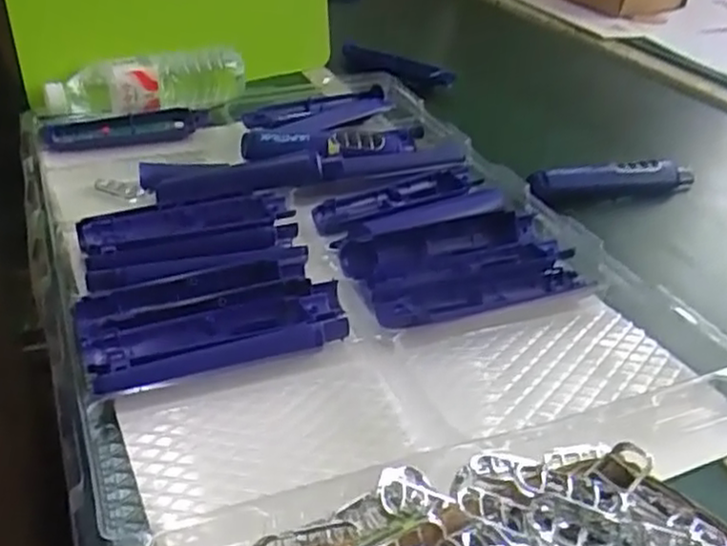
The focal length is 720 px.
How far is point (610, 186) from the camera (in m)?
0.68
